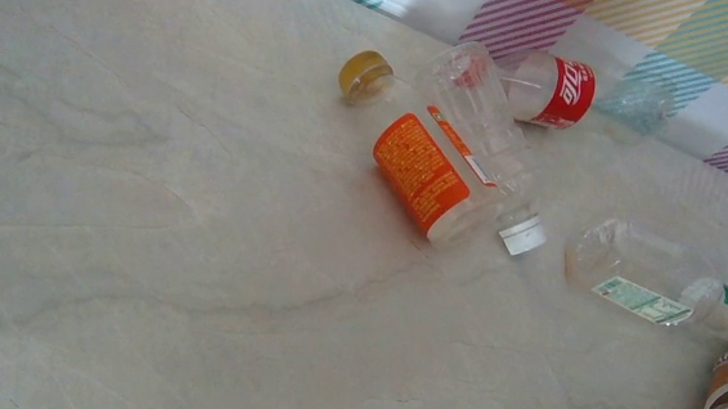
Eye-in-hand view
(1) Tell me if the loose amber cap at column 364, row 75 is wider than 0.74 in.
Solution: Yes
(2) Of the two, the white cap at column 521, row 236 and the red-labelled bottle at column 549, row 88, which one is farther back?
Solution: red-labelled bottle
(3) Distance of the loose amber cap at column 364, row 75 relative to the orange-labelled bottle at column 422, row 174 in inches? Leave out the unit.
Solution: 3.9
